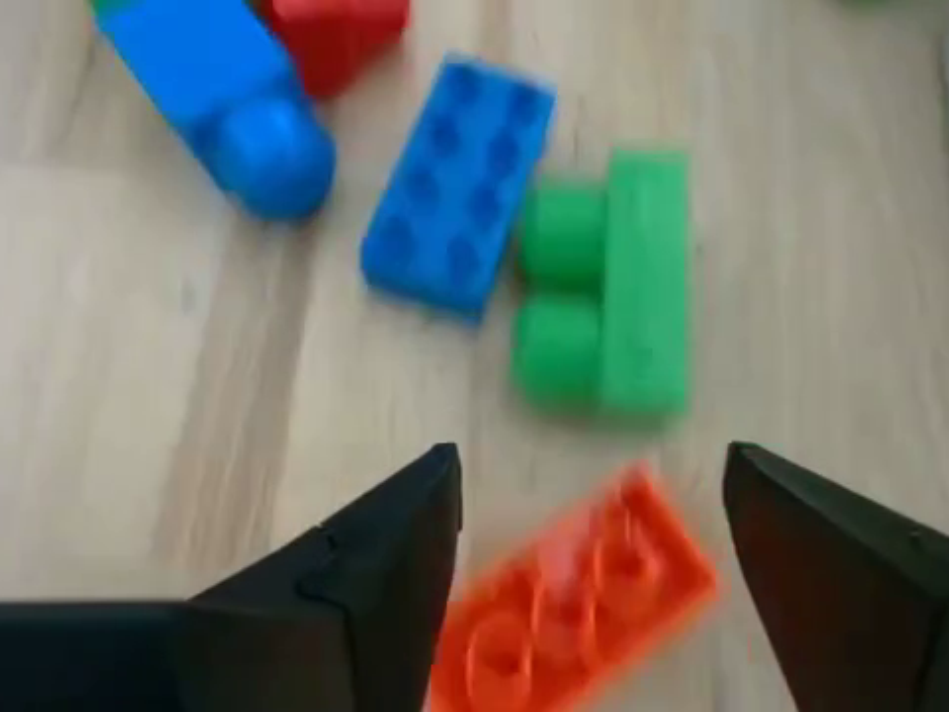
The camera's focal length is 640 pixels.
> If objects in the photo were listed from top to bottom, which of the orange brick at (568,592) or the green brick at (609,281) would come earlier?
the green brick
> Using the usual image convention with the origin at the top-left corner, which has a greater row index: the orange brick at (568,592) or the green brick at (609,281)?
the orange brick
